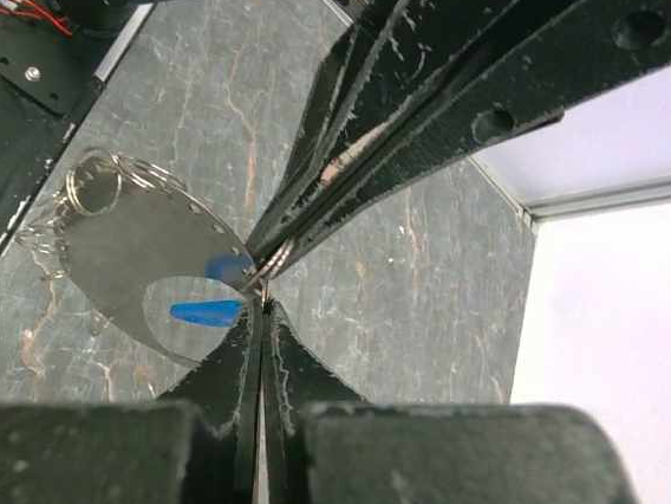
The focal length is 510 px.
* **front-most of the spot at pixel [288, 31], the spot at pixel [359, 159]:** the spot at pixel [359, 159]
